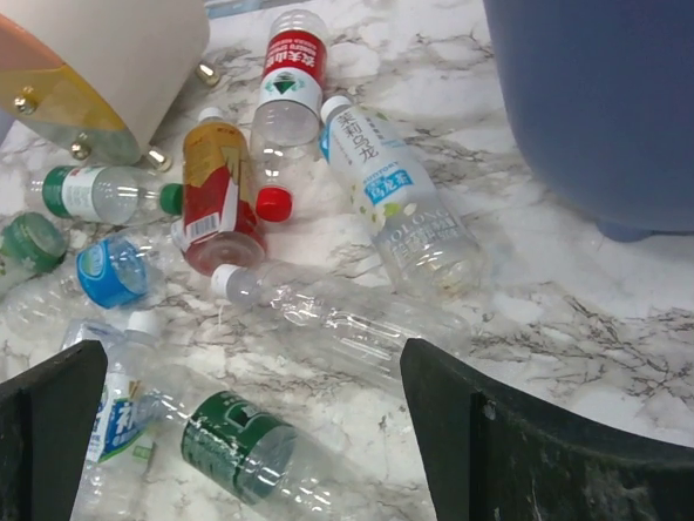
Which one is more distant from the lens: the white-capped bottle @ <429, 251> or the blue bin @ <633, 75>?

white-capped bottle

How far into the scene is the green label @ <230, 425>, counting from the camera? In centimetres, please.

34.8

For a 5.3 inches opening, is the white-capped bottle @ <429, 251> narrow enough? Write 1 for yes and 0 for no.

1

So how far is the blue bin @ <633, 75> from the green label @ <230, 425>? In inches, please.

11.5

